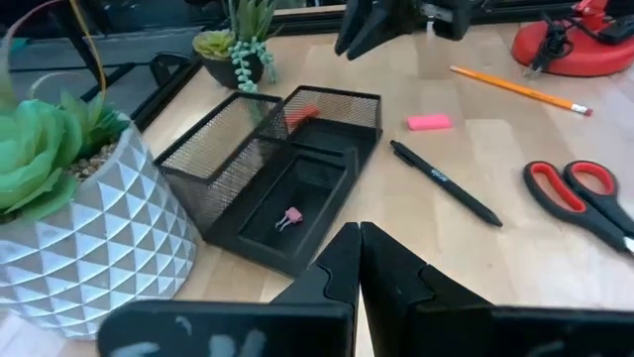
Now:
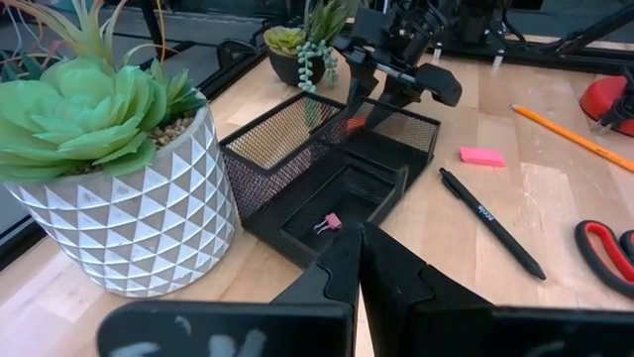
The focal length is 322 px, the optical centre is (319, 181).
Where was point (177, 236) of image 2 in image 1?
[129, 266]
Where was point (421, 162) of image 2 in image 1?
[371, 138]
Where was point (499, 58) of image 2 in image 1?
[431, 23]
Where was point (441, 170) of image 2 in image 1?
[391, 142]
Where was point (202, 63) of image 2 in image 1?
[146, 84]
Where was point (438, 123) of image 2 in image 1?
[378, 97]
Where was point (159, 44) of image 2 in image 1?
[97, 71]
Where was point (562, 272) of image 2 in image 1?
[516, 215]
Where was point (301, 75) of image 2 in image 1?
[239, 76]
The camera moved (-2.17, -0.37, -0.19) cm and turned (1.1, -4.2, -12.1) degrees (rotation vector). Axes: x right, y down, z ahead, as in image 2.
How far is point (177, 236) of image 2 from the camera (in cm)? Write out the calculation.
Match in image 1: (129, 266)
Lens distortion: small
Corrected for the turn = (129, 266) rotated by (-1.1, 4.2, 12.1) degrees = (145, 231)
Parallax in x = 145 - 177 = -32 px
Pixels from centre = 145 - 319 = -174 px
Depth = (focal length · move right - pixels from centre · move ahead) / parallax = (322 · (-2.17) - (-174) · (-0.19)) / (-32) = (-698.74 - 33.06) / (-32) = -731.8 / (-32) = 22.9 cm
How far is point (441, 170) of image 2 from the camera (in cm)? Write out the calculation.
Match in image 1: (391, 142)
Lens distortion: small
Corrected for the turn = (391, 142) rotated by (-1.1, 4.2, 12.1) degrees = (422, 166)
Parallax in x = 422 - 441 = -19 px
Pixels from centre = 422 - 319 = 103 px
Depth = (focal length · move right - pixels from centre · move ahead) / parallax = (322 · (-2.17) - 103 · (-0.19)) / (-19) = (-698.74 - (-19.57)) / (-19) = -679.17 / (-19) = 35.7 cm
